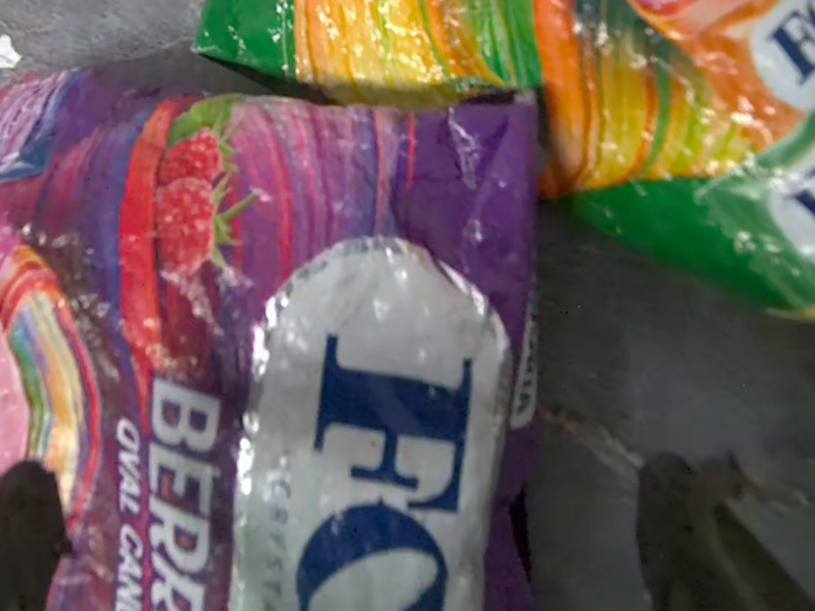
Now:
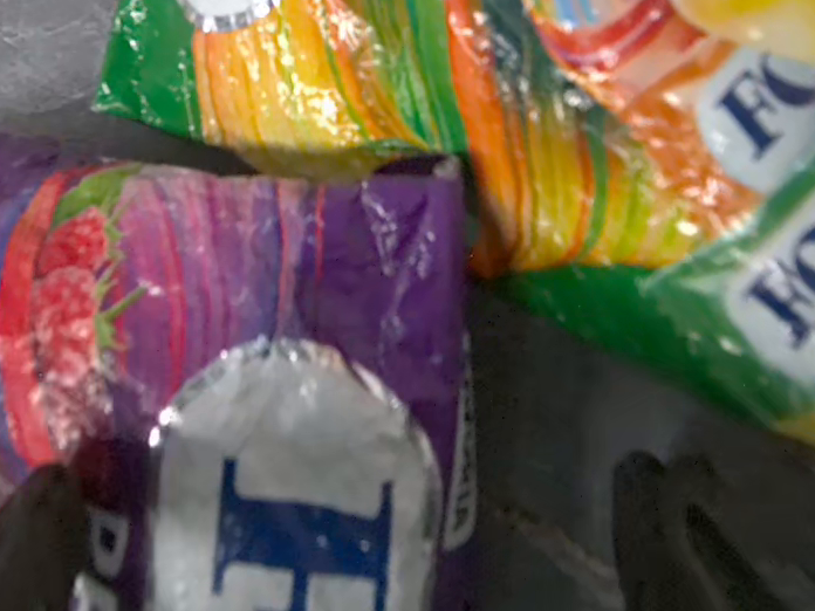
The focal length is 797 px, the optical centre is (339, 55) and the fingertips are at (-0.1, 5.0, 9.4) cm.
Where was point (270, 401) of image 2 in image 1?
[367, 289]
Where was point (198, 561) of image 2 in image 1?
[301, 422]
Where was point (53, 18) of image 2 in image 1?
out of view
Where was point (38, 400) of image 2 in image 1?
[156, 289]
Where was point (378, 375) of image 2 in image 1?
[461, 270]
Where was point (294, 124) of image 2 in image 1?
[384, 63]
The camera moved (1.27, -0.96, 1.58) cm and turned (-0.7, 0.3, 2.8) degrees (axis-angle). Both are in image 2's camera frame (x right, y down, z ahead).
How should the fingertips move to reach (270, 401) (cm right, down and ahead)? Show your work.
Match in image 1: (367, 289)
Lens distortion: small
With the camera's turn undone = (367, 289) rotated by (0.7, -0.3, -2.8) degrees = (374, 277)
Disparity in y = 277 − 401 = -124 px
Pixels from centre = 277 − 55 = 222 px
Depth = (focal length × move down − pixels from centre × move ahead) / disparity = (797 × (-0.96) − 222 × 1.58) / (-124) = (-765.12 − 350.76) / (-124) = -1115.88 / (-124) = 9.0 cm
Right of the camera ≈ -0.8 cm
Down from the camera ≈ 3.7 cm
Offset = (right, down, depth) − fingertips = (-0.8, 3.7, 9.0) − (-0.1, 5.0, 9.4) = (-0.7, -1.3, -0.4) cm
Would closing now pinch that exact spot? maybe
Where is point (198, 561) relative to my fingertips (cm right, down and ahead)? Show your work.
Match in image 1: (301, 422)
Lens distortion: small
With the camera's turn undone = (301, 422) rotated by (0.7, -0.3, -2.8) degrees = (315, 412)
Disparity in y = 412 − 561 = -149 px
Pixels from centre = 412 − 55 = 357 px
Depth = (focal length × move down − pixels from centre × move ahead) / disparity = (797 × (-0.96) − 357 × 1.58) / (-149) = (-765.12 − 564.06) / (-149) = -1329.18 / (-149) = 8.9 cm
Right of the camera ≈ -1.6 cm
Down from the camera ≈ 5.3 cm
Offset = (right, down, depth) − fingertips = (-1.6, 5.3, 8.9) − (-0.1, 5.0, 9.4) = (-1.5, 0.3, -0.5) cm
Would closing now pinch that exact spot? yes
